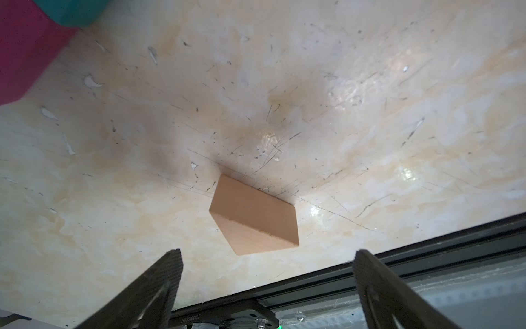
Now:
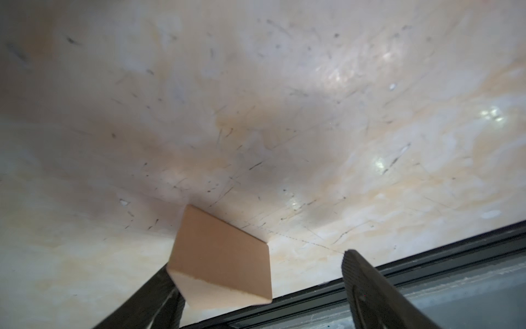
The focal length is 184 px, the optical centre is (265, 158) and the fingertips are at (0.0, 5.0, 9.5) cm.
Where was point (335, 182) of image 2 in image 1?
[359, 153]
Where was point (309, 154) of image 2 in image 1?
[337, 126]
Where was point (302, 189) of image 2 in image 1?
[331, 159]
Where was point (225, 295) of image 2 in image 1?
[256, 237]
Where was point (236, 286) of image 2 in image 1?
[264, 230]
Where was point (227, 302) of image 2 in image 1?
[260, 245]
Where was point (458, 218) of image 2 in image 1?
[480, 197]
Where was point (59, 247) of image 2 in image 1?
[140, 203]
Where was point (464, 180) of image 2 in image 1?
[480, 155]
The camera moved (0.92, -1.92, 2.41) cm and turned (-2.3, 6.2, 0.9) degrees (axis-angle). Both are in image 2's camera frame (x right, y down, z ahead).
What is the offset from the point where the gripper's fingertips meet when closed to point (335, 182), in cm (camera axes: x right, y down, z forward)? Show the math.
In image 1: (359, 153)
Lens distortion: small
Corrected for the turn = (359, 153) rotated by (2.3, -6.2, -0.9) degrees = (335, 145)
Disparity in y = 145 - 182 = -37 px
Pixels from centre = 145 - 158 = -13 px
Depth = (focal length × move down - pixels from centre × move ahead) / disparity = (184 × (-1.92) - (-13) × 2.41) / (-37) = (-353.28 - (-31.33)) / (-37) = -321.95 / (-37) = 8.7 cm
Right of the camera = (x - centre x) × depth / focal length = (335 - 265) × 8.7 / 184 = 3.3 cm
Down from the camera = (y - centre y) × depth / focal length = (182 - 158) × 8.7 / 184 = 1.1 cm
Offset = (right, down, depth) - fingertips = (3.3, 1.1, 8.7) - (0.0, 5.0, 9.5) = (3.3, -3.9, -0.8) cm
Between the fingers? no
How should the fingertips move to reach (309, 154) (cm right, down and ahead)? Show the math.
In image 1: (337, 126)
Lens distortion: small
Corrected for the turn = (337, 126) rotated by (2.3, -6.2, -0.9) degrees = (315, 119)
Disparity in y = 119 - 154 = -35 px
Pixels from centre = 119 - 158 = -39 px
Depth = (focal length × move down - pixels from centre × move ahead) / disparity = (184 × (-1.92) - (-39) × 2.41) / (-35) = (-353.28 - (-93.99)) / (-35) = -259.29 / (-35) = 7.4 cm
Right of the camera = (x - centre x) × depth / focal length = (309 - 265) × 7.4 / 184 = 1.8 cm
Down from the camera = (y - centre y) × depth / focal length = (154 - 158) × 7.4 / 184 = -0.2 cm
Offset = (right, down, depth) - fingertips = (1.8, -0.2, 7.4) - (0.0, 5.0, 9.5) = (1.8, -5.2, -2.1) cm
Between the fingers? no
